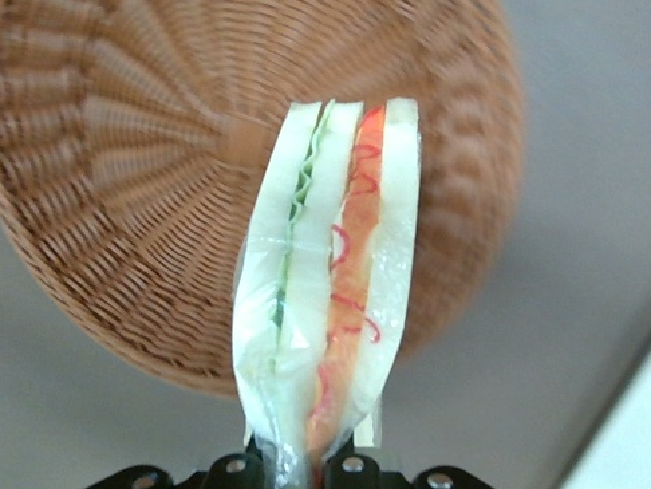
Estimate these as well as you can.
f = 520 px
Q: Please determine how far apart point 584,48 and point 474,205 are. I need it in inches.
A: Approximately 4.3 inches.
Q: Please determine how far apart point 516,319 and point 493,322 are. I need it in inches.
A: Approximately 0.6 inches.
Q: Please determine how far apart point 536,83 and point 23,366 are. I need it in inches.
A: Approximately 16.1 inches.
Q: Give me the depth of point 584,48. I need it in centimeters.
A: About 27.6 centimeters from the camera.
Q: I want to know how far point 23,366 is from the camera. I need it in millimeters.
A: 401 millimeters.
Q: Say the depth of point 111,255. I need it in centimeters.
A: It's about 33.7 centimeters away.
